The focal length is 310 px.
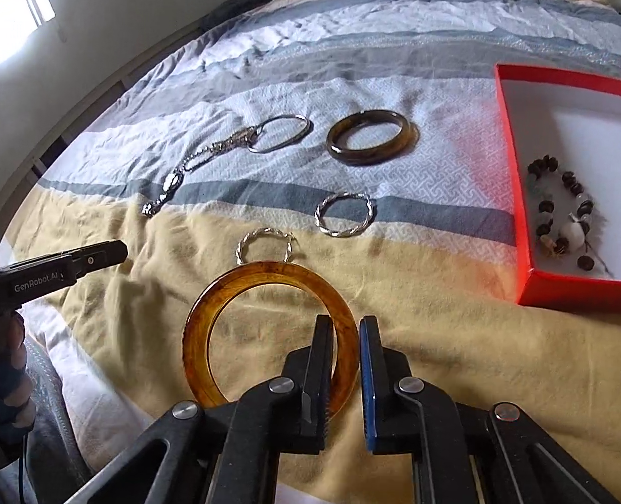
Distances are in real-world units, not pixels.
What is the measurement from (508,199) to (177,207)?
10.96 inches

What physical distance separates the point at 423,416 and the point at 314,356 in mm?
40

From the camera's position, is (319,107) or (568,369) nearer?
(568,369)

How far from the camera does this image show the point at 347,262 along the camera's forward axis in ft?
0.601

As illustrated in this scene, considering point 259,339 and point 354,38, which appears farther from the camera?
point 354,38

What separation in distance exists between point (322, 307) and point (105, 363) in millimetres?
178

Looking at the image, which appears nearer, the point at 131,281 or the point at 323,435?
the point at 323,435

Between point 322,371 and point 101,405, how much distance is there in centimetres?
19.6

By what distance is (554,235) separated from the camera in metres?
0.140

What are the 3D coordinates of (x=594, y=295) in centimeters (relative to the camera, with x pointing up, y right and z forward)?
(-2.1, 12.5, 9.5)

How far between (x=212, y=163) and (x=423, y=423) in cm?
30.3

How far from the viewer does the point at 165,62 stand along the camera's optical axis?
86.9cm

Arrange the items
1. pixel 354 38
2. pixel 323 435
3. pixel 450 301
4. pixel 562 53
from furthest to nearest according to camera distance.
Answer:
1. pixel 354 38
2. pixel 562 53
3. pixel 450 301
4. pixel 323 435

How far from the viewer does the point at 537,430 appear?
51 millimetres

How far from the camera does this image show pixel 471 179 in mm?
184

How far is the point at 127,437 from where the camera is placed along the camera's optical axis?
0.503 ft

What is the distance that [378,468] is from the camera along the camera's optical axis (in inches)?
4.48

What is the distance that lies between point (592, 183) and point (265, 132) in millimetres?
306

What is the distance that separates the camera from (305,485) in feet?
0.395

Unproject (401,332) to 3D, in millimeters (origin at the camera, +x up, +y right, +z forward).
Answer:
(-40, 44, 146)

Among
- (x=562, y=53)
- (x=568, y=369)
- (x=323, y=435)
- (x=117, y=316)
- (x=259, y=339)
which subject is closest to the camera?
(x=323, y=435)

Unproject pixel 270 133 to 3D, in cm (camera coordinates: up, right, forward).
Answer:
(12.3, -4.4, 30.9)

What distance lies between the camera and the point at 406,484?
0.105 meters
